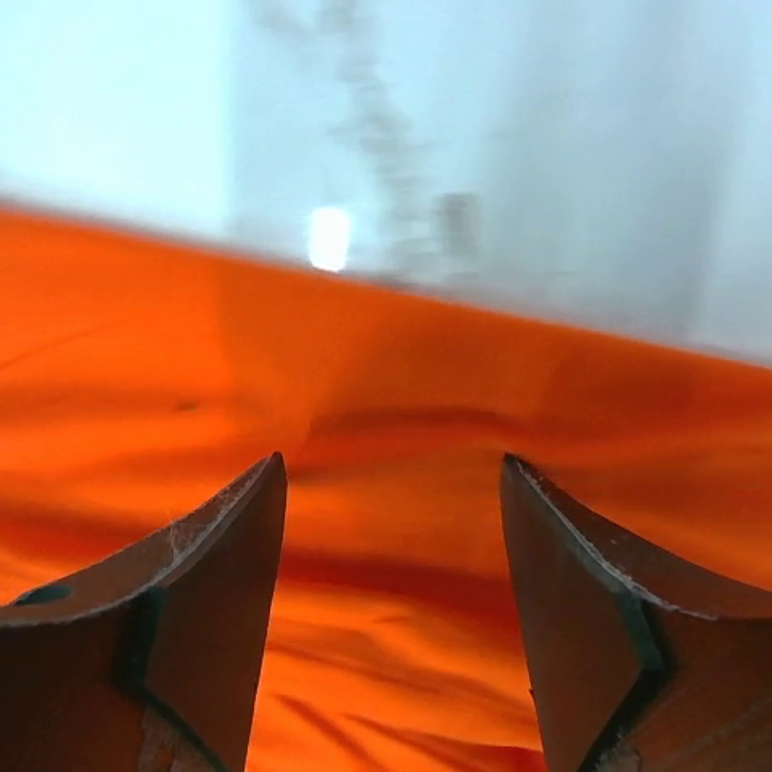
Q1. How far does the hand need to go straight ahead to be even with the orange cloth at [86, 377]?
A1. 33 mm

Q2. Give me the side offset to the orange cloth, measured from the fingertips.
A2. left by 83 mm

